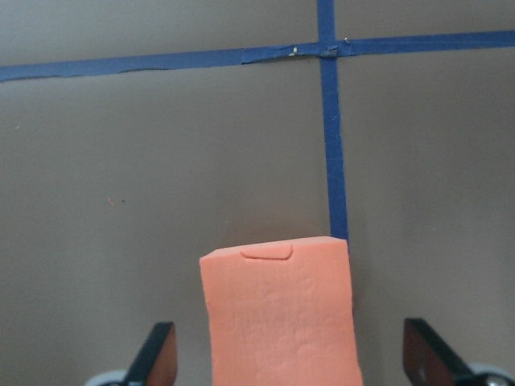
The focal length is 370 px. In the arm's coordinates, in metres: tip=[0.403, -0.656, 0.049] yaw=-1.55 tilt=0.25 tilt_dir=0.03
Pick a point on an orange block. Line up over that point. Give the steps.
Orange block: pixel (279, 297)
Where the gripper would land: (287, 328)
Offset right in the picture ≈ -0.003 m
Offset up in the picture ≈ 0.015 m
Picture right, in the arm's axes = (cos(yaw), sin(yaw)) = (cos(-1.55), sin(-1.55)) = (0.021, -1.000)
Picture up, in the arm's axes = (-sin(yaw), cos(yaw)) = (1.000, 0.021)
Move = offset right × picture right + offset up × picture up = -0.003 × (0.021, -1.000) + 0.015 × (1.000, 0.021) = (0.015, 0.003) m
New position = tip + move = (0.403, -0.656) + (0.015, 0.003) = (0.418, -0.653) m
Length of the move = √(0.015² + 0.003²) = 0.015 m
Lined up already (within 0.02 m)? 0.015 < 0.02, so yes
